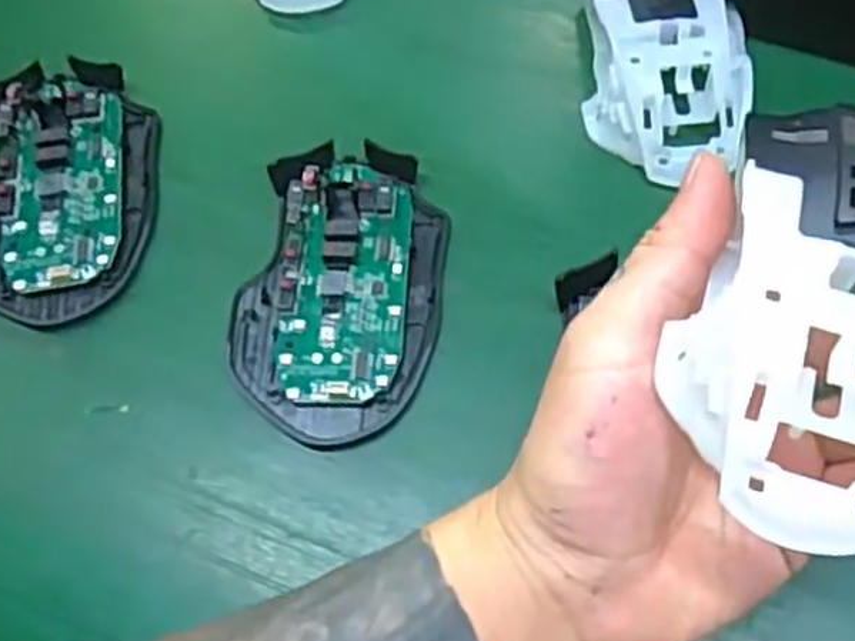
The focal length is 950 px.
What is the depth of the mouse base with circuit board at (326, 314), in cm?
35.0
